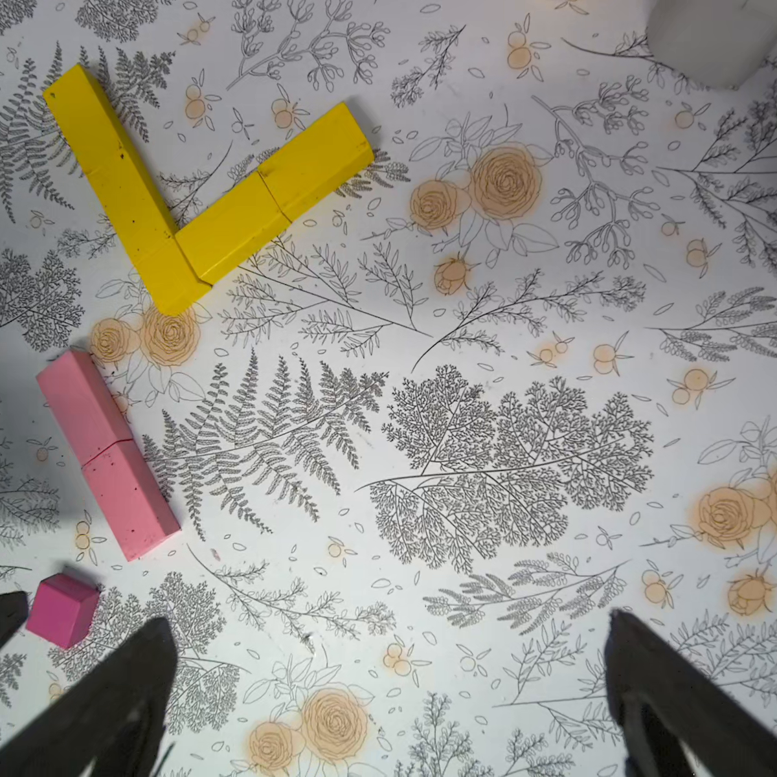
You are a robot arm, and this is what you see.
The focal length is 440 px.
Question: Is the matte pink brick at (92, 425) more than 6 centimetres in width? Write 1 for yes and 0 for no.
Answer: 0

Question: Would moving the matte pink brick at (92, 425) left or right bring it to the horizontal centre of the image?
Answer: right

